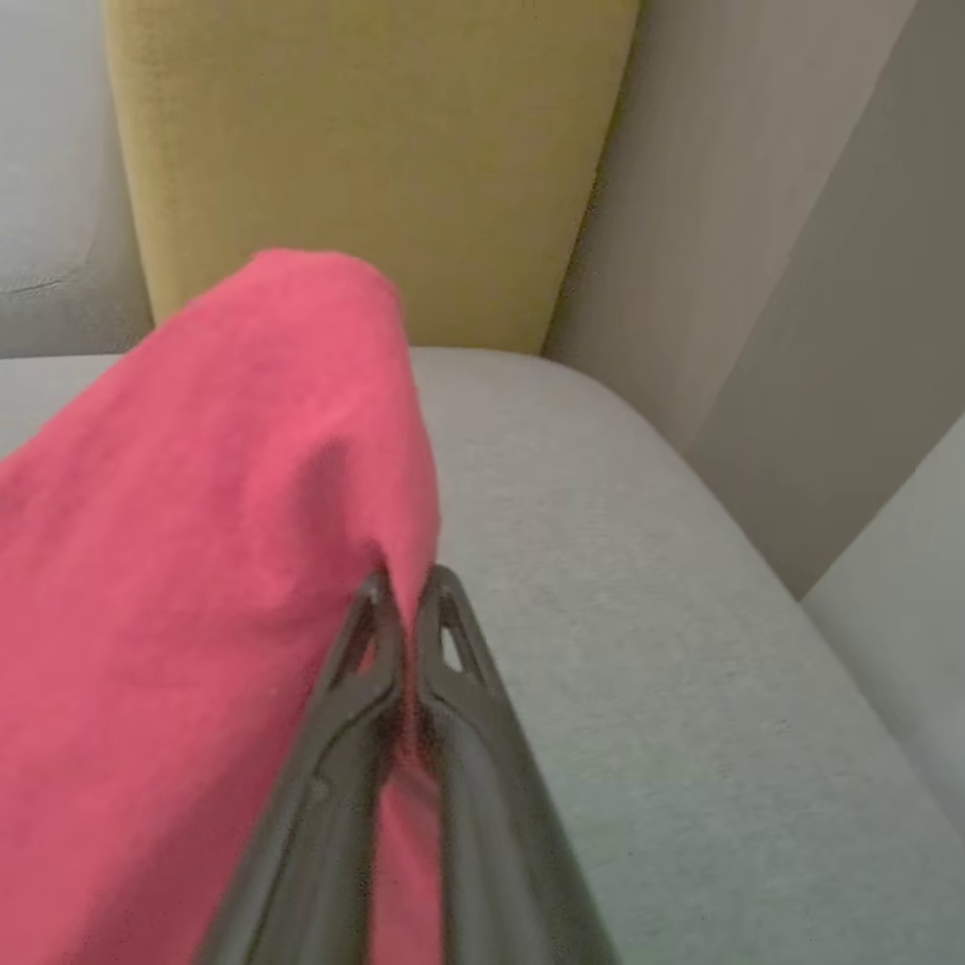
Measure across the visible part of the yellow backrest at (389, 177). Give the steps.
Actual size ≈ 31.2 cm
Edges: (126, 177), (598, 177)
Size in pixels = 598 − 126 = 472 px
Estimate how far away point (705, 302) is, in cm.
39.0
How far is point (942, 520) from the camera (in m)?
0.457
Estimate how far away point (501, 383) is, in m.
0.392
